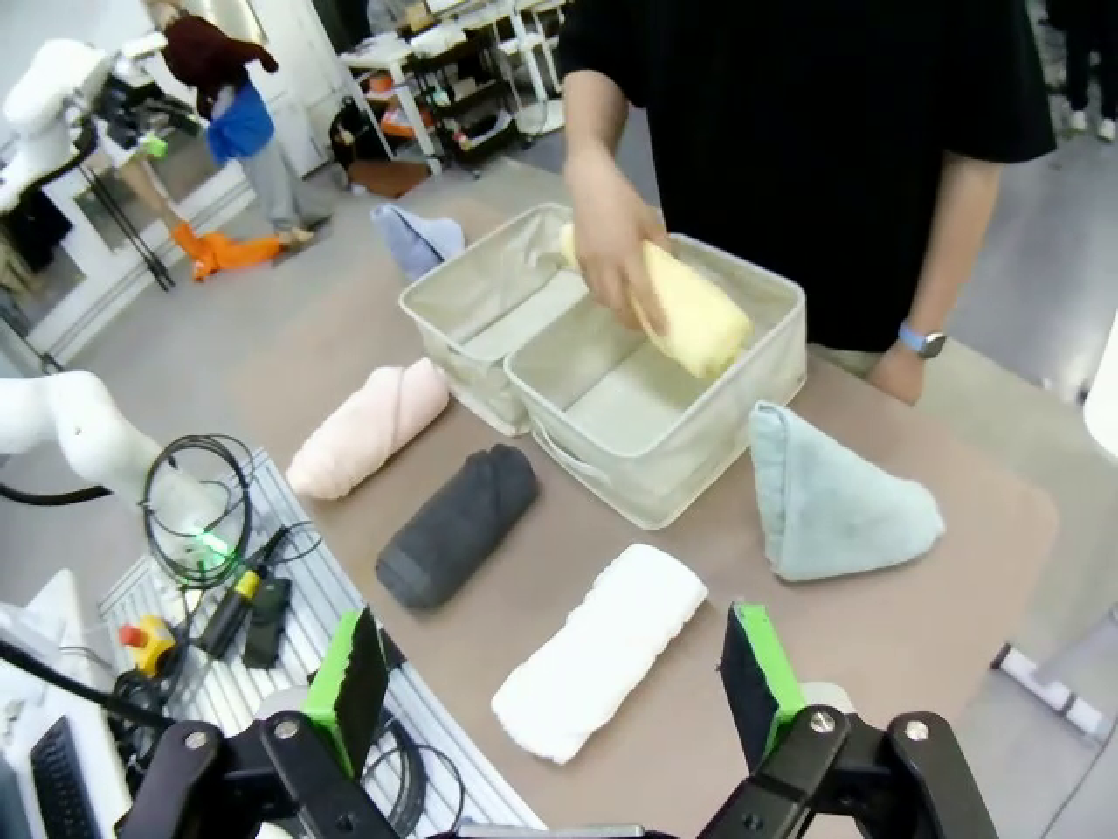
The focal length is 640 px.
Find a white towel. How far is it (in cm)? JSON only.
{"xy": [603, 652], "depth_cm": 52.7}
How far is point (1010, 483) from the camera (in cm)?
57.2
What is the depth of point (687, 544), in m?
0.646
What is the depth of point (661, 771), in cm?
51.3
